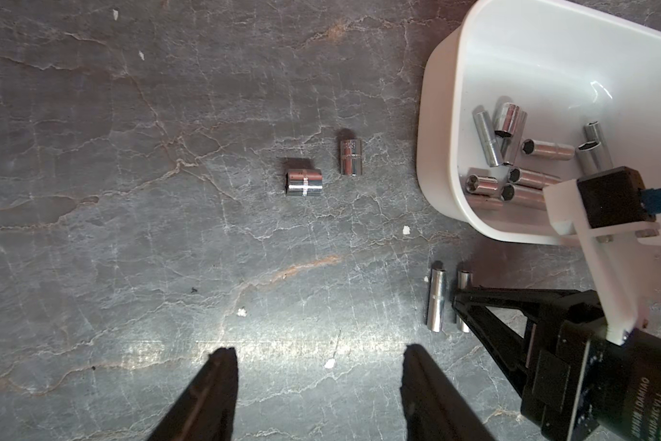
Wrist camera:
sideways and up-down gripper shift to the storage box at (440, 100) (centimetres): 9 right / 3 up
fingers to the slim socket at (462, 279) forward along the tool axis (centimetres): 15
the slim socket at (462, 279) lateral offset from jaws (centimetres): 13 right
